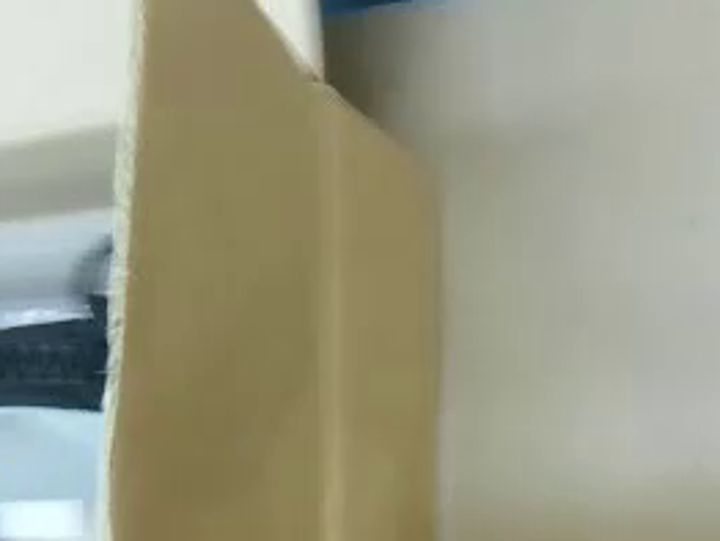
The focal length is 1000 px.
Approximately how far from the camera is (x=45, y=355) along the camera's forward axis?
31.4 cm

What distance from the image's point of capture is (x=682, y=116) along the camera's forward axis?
1.148ft

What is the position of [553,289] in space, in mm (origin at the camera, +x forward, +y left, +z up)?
(358, -70, -6)

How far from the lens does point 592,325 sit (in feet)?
1.151

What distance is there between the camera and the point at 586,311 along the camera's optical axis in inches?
13.88

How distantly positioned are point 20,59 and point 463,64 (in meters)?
0.166

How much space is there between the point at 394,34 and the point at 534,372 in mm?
145

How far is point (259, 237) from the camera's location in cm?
22.2

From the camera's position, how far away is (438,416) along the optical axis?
36.6 cm

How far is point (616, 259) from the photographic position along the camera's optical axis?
0.351 m

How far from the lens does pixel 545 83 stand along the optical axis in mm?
370

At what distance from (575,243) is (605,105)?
0.174 ft

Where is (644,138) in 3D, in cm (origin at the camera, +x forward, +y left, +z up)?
(35.4, -10.4, 4.9)

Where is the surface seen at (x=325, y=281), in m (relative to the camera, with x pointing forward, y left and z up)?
(0.266, 0.009, -0.003)

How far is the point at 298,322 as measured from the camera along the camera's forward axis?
243 mm
